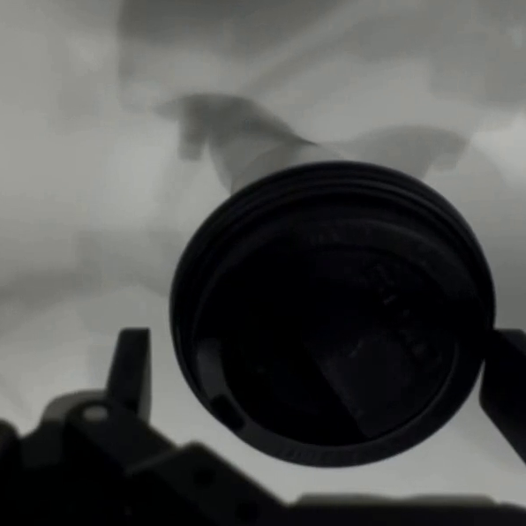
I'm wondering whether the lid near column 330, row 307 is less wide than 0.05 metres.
no
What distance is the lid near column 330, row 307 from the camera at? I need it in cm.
Estimated at 15.2 centimetres.
